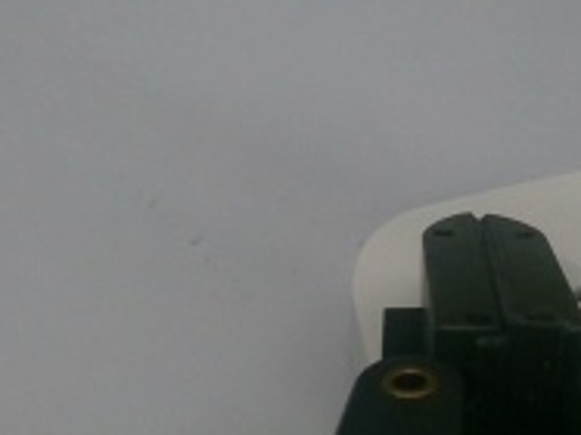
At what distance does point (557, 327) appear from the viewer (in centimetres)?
6.3

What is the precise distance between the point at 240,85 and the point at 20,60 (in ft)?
0.194

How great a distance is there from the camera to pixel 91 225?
0.163 m

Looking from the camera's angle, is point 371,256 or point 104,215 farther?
point 104,215

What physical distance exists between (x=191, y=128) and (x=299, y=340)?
6.3 centimetres

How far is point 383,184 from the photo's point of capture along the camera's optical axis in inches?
6.36

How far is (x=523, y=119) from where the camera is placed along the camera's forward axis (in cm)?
16.8

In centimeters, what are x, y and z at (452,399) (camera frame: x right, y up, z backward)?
(1.5, -1.7, -6.0)

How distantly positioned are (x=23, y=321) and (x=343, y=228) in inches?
2.77

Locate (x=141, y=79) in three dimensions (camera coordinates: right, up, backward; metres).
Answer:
(-0.038, 0.036, -0.186)

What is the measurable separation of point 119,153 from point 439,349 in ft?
0.408

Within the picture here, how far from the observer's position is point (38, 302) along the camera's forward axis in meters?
0.154

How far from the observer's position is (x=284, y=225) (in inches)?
6.23

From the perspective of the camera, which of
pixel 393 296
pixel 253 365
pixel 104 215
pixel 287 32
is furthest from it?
pixel 287 32

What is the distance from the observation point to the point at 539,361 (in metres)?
0.064

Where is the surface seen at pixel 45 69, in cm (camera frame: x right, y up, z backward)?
(-6.3, 3.9, -19.0)

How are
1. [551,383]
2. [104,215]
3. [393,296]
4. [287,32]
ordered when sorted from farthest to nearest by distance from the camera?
[287,32], [104,215], [393,296], [551,383]

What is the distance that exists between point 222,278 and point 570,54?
0.112 metres

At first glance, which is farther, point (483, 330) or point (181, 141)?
point (181, 141)

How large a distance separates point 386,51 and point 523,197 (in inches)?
3.09

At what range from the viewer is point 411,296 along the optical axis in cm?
9.9

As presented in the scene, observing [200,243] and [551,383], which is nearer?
[551,383]

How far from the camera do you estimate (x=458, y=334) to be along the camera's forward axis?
65mm
